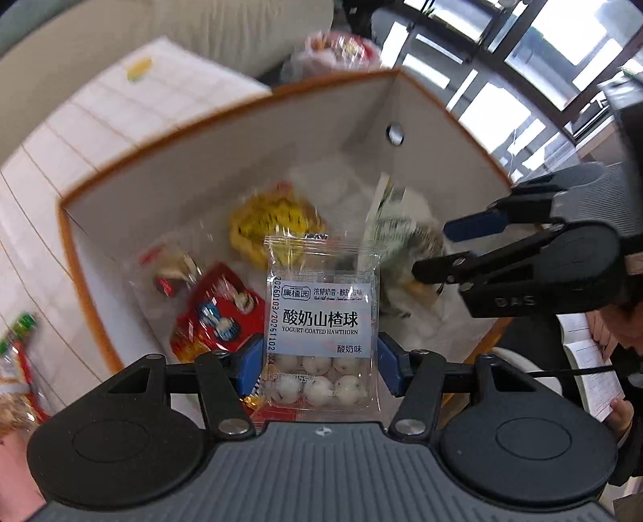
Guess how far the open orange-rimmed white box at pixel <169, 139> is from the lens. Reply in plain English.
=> Approximately 0.143 metres.
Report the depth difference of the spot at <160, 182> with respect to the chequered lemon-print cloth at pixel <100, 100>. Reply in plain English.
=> Just about -0.109 metres.
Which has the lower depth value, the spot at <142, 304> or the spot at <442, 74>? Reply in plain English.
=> The spot at <142, 304> is closer to the camera.
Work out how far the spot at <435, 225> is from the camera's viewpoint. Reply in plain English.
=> Close to 0.239 metres.
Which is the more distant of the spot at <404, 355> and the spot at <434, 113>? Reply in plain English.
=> It would be the spot at <434, 113>.
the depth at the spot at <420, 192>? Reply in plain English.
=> 0.298 metres from the camera.
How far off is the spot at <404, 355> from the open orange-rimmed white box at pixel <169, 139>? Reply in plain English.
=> Somewhere around 0.163 metres.
